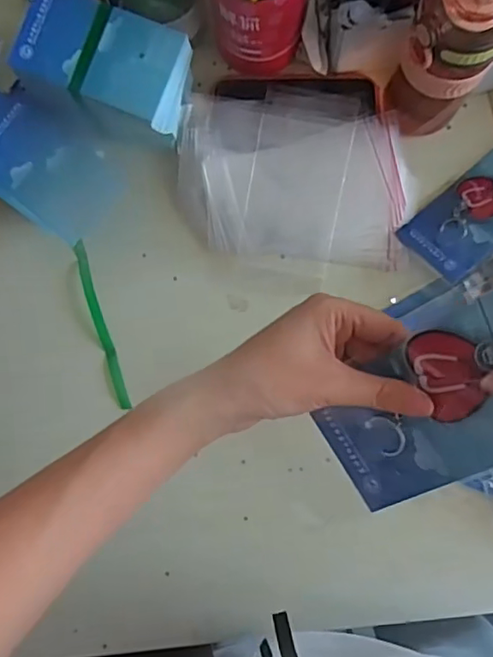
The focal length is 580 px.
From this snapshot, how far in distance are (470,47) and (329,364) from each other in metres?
0.287

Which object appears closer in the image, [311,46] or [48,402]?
[311,46]

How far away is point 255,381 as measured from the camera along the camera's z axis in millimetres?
300

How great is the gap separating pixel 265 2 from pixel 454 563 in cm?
55.0

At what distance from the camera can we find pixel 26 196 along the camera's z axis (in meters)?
0.561

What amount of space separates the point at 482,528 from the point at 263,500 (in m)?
0.223

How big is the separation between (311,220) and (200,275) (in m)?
0.125

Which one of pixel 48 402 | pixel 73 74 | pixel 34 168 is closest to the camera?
pixel 73 74

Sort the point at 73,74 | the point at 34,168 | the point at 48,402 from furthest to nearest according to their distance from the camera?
the point at 48,402
the point at 34,168
the point at 73,74

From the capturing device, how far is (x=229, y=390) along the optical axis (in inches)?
11.81

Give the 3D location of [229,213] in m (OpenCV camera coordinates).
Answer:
(-0.017, -0.115, 0.583)

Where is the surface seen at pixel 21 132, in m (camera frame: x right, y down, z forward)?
(-0.212, -0.185, 0.553)

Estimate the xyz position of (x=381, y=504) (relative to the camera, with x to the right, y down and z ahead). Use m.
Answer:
(0.082, 0.107, 0.344)

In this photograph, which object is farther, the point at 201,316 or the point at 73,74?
the point at 201,316

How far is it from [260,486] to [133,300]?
232 millimetres

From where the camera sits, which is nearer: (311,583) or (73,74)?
(73,74)

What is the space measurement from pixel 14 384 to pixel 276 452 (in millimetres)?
290

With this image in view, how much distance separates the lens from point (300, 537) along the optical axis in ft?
1.896

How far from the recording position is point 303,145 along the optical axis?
576mm

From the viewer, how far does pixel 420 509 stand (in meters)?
0.578

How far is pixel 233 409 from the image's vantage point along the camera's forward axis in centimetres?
30.1

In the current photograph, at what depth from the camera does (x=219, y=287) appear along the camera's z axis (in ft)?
1.961

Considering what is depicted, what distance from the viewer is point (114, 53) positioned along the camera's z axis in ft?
1.657
